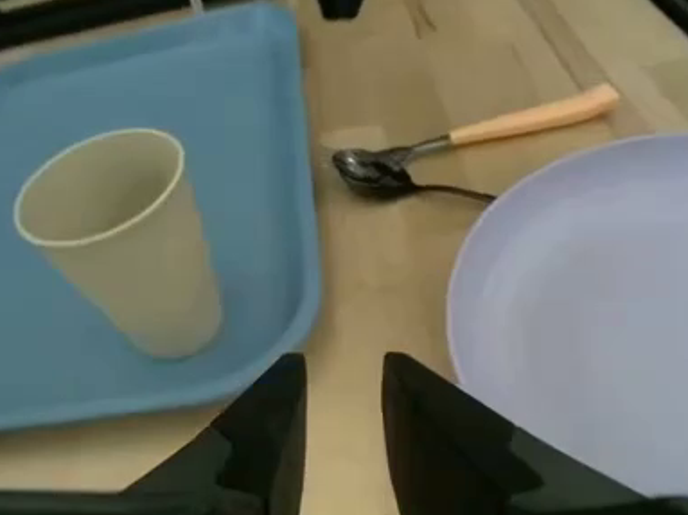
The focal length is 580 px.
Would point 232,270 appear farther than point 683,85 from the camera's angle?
No

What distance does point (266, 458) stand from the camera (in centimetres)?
6.6

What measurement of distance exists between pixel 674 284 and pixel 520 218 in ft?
0.28

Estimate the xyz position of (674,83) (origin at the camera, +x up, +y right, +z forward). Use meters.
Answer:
(0.124, 0.235, 0.445)

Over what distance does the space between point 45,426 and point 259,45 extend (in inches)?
16.86

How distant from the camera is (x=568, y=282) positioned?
0.33 meters

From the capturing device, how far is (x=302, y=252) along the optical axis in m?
0.34

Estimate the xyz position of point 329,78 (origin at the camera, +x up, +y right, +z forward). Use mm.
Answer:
(160, -15, 527)

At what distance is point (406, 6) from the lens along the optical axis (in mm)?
604

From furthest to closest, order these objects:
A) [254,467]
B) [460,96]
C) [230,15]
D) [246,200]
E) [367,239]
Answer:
[230,15] → [460,96] → [246,200] → [367,239] → [254,467]

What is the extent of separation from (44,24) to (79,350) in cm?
56.0

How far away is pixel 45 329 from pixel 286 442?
0.34 metres

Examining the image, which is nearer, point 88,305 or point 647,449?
point 647,449

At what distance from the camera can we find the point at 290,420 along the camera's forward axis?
78mm

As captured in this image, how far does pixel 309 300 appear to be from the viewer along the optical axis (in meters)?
0.31

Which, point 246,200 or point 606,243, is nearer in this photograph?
point 606,243

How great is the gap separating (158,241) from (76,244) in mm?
36

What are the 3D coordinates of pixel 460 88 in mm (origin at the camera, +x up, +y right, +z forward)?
(134, 91, 481)

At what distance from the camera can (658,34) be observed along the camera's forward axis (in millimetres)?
496

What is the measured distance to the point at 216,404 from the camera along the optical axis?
298mm

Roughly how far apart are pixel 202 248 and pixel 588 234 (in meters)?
0.22

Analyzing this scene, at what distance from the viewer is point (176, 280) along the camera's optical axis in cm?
28.0

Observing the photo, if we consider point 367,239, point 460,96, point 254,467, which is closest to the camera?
point 254,467
